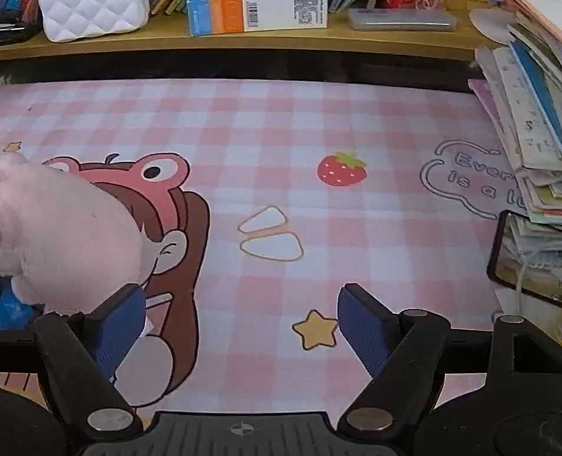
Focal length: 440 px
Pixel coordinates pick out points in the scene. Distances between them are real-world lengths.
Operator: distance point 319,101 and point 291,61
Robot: 3.6 inches
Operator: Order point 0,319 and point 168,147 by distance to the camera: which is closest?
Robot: point 0,319
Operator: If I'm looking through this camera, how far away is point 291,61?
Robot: 18.3 inches
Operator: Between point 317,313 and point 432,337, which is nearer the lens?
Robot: point 432,337
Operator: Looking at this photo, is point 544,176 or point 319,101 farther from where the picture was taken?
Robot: point 319,101
